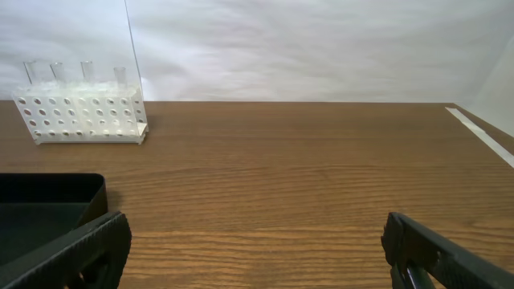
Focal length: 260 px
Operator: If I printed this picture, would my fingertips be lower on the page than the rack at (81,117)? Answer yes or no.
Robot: yes
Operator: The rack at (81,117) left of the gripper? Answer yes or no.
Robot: yes
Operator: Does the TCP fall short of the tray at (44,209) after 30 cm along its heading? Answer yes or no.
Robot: no
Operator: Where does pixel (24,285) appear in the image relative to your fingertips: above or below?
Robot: below
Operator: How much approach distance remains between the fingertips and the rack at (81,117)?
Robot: 12 in
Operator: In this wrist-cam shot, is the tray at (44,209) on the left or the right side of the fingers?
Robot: left
